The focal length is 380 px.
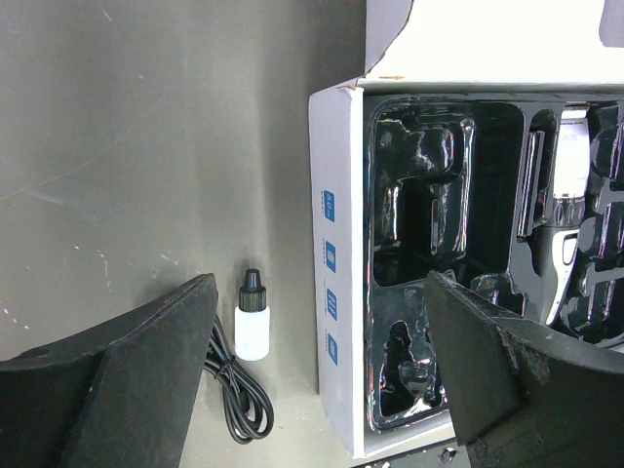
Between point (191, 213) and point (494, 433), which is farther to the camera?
point (191, 213)

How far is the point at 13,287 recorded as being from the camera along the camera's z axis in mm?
188

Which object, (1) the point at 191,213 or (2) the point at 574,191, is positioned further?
(2) the point at 574,191

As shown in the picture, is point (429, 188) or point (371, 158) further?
point (429, 188)

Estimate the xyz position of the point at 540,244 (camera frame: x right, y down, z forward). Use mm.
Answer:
(151, 6, 255)

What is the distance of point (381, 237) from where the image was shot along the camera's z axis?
24.7 cm

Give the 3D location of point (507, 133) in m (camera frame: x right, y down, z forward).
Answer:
(0.114, -0.061, 0.226)

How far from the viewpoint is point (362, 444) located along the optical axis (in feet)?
0.716

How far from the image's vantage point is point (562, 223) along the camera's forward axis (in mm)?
251

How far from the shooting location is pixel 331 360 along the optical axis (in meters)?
0.232

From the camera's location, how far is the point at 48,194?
7.23 inches

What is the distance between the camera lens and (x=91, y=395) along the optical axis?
0.069 meters

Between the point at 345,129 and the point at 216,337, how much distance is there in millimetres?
137

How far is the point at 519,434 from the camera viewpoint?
0.078 meters

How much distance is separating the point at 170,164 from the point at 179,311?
0.114 meters

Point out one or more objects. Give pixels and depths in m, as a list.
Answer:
- bottle [253, 317]: 0.221 m
- box [331, 244]: 0.210 m
- counter [117, 146]: 0.190 m

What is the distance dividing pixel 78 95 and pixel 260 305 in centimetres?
14.1

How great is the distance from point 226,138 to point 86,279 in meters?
0.105
